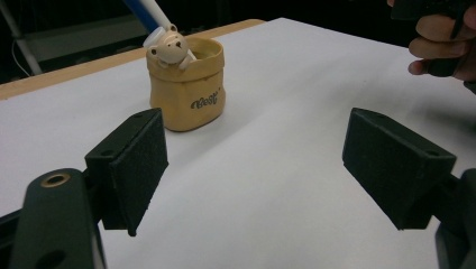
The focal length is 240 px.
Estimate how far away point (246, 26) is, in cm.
62.2
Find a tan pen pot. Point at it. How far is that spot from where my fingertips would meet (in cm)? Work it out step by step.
Where the fingertips would meet: pixel (248, 124), depth ≈ 10.8 cm
Tan pen pot: pixel (188, 91), depth ≈ 23.9 cm
Forward = object depth - fingertip depth = 23.9 - 10.8 = 13.1 cm
Right of the fingertips ≈ -5.4 cm
Down from the fingertips ≈ -3.8 cm
Total distance = √(forward² + right² + down²) = √(13.1² + (-5.4)² + (-3.8)²) = 14.7 cm
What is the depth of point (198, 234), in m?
0.178
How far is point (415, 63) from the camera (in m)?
0.278
